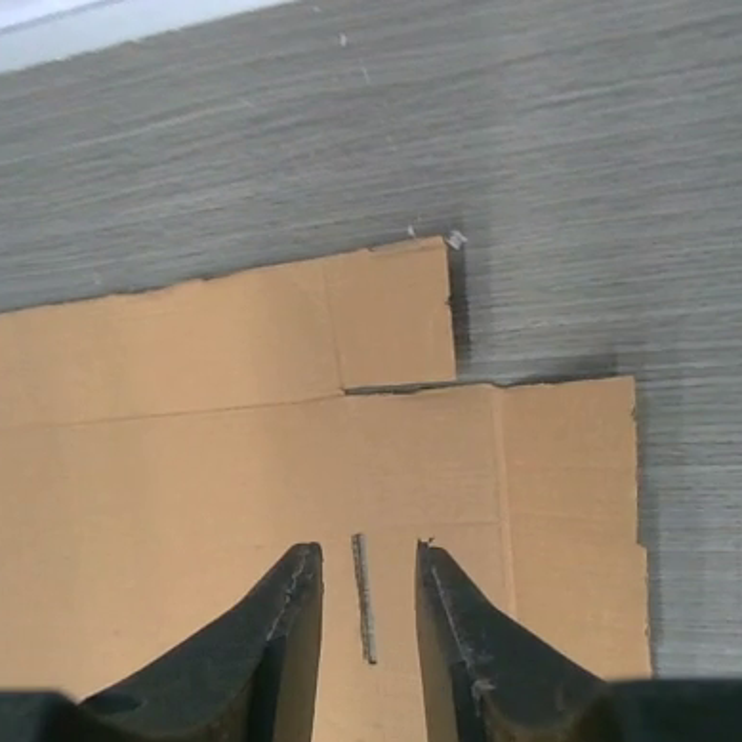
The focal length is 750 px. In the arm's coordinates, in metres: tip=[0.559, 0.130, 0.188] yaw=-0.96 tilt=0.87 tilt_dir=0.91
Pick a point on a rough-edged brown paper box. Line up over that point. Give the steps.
Rough-edged brown paper box: pixel (119, 458)
Where the gripper would land: (504, 489)
Error right in the picture ≈ -0.191 m
Error up in the picture ≈ 0.009 m
Picture right, in the arm's axes = (cos(yaw), sin(yaw)) = (cos(-0.96), sin(-0.96)) = (0.574, -0.819)
Picture up, in the arm's axes = (-sin(yaw), cos(yaw)) = (0.819, 0.574)
Move = error right × picture right + error up × picture up = -0.191 × (0.574, -0.819) + 0.009 × (0.819, 0.574) = (-0.102, 0.162) m
Goal = tip + move = (0.559, 0.130) + (-0.102, 0.162) = (0.457, 0.292) m
Distance to move = √((-0.102)² + 0.162²) = 0.191 m
Lined up before moving (within 0.02 m)? 0.191 ≥ 0.02, so no
